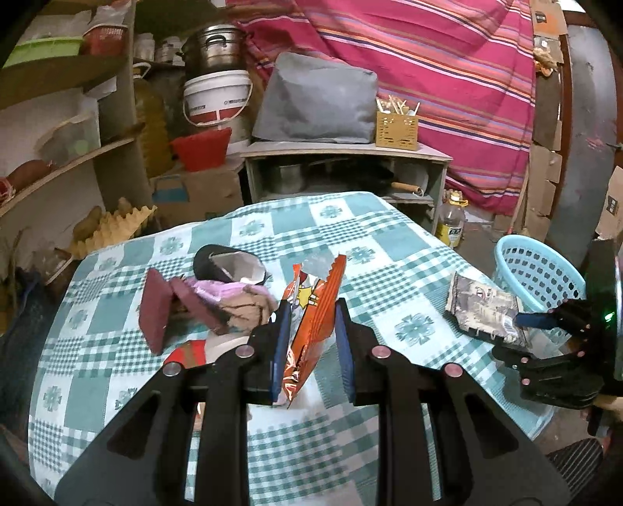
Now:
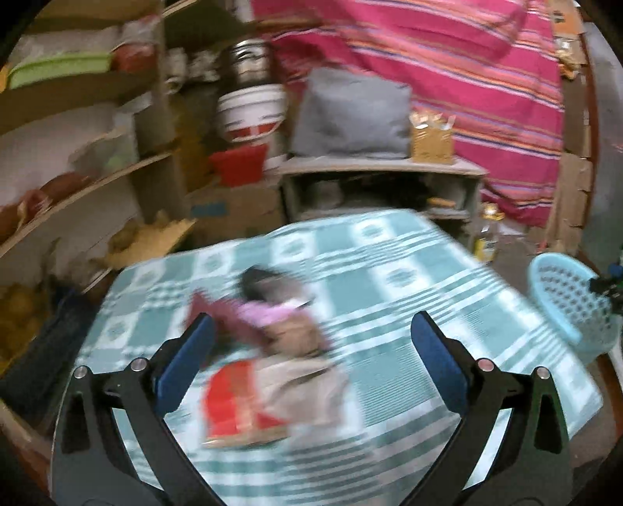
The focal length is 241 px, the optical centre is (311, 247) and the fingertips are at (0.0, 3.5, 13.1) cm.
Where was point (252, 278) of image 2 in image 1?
[206, 255]
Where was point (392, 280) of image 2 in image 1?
[351, 257]
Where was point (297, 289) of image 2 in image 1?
[254, 268]
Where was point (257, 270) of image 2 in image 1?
[212, 247]
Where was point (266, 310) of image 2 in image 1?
[219, 288]
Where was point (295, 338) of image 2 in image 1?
[244, 315]
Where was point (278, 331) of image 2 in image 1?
[228, 308]
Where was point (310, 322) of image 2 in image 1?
[262, 298]
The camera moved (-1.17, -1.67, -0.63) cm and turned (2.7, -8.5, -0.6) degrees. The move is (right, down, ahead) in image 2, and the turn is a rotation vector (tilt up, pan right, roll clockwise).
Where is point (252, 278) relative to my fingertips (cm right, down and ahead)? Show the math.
Same point in image 1: (206, 255)
Lens distortion: small
Corrected for the turn = (206, 255) rotated by (-2.7, 8.5, 0.6) degrees = (246, 265)
Parallax in y = 265 − 278 = -13 px
Pixels from centre = 265 − 247 = 18 px
Depth = (focal length × move down − pixels from centre × move ahead) / parallax = (241 × (-1.67) − 18 × (-0.63)) / (-13) = (-402.47 − (-11.34)) / (-13) = -391.13 / (-13) = 30.1 cm
Right of the camera ≈ -7.6 cm
Down from the camera ≈ 3.9 cm
From the fingertips = (right, down, depth) − fingertips = (-7.6, 3.9, 30.1) − (0.0, 3.5, 13.1) = (-7.6, 0.4, 17.0) cm
Between the fingers? no
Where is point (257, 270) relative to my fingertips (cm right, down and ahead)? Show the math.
Same point in image 1: (212, 247)
Lens distortion: too large to triangulate
Depth ≈ 30.4 cm
Right of the camera ≈ -7.0 cm
Down from the camera ≈ 3.0 cm
From the fingertips = (right, down, depth) − fingertips = (-7.0, 3.0, 30.4) − (0.0, 3.5, 13.1) = (-7.0, -0.5, 17.3) cm
Between the fingers? no
